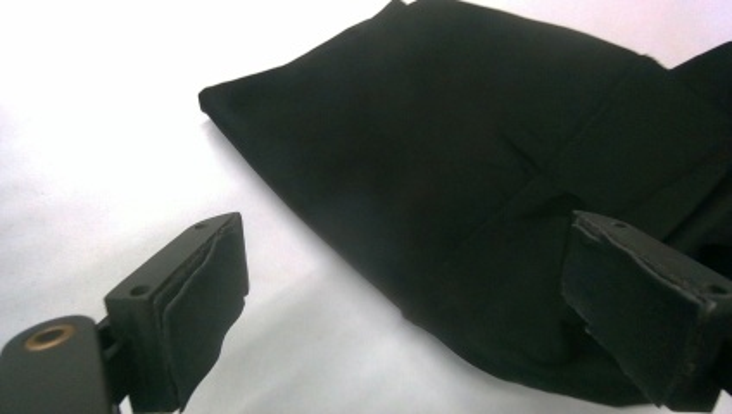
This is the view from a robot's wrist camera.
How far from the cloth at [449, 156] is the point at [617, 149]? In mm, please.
About 92 mm

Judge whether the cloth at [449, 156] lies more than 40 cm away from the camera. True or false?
False

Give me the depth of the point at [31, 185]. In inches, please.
About 5.5 in

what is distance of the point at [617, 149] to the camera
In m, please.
About 0.190 m

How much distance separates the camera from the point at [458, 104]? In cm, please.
About 19.1 cm

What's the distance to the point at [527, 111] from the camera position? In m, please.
About 0.195 m

